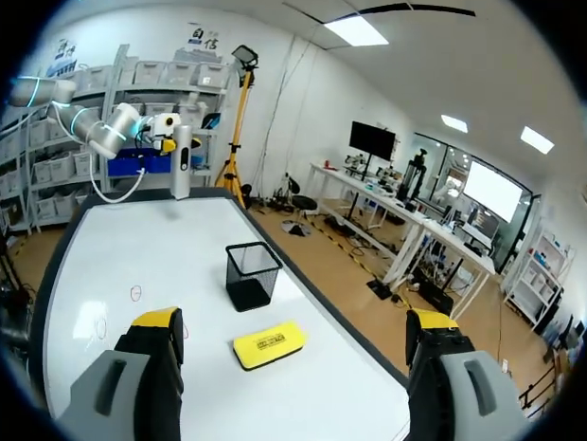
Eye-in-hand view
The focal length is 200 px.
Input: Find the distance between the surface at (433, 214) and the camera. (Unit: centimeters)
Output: 265.6 cm
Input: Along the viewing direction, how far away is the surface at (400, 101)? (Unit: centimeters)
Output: 341.8 cm
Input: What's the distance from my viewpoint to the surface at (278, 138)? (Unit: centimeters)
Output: 256.6 cm
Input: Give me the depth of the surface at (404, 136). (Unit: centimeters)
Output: 440.9 cm
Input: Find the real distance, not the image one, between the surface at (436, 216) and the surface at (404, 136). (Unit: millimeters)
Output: 2990 mm
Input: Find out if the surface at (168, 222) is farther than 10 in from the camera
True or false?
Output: true
